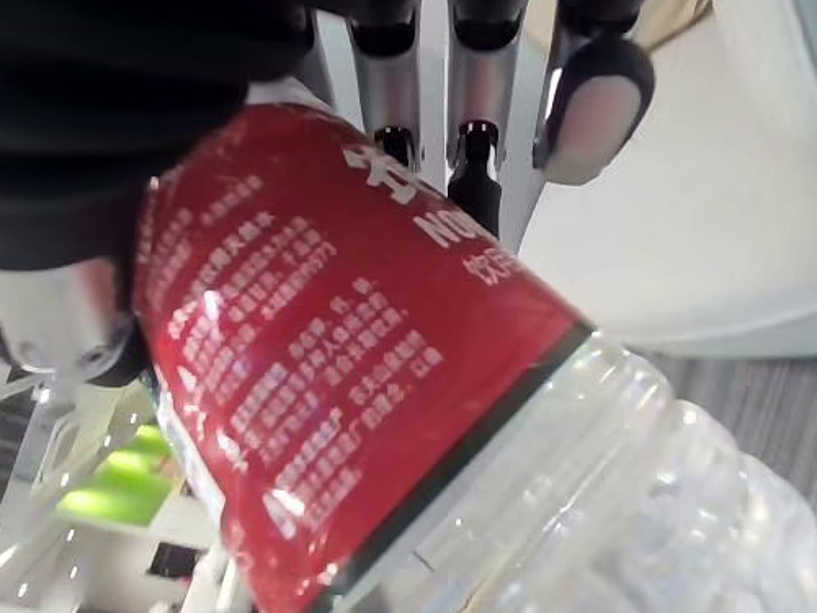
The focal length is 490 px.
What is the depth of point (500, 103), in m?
0.124
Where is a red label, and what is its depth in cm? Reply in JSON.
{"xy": [340, 324], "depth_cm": 6.4}
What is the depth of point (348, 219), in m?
0.072
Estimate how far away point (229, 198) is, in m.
0.074
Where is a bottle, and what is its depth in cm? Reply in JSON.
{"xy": [427, 460], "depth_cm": 5.7}
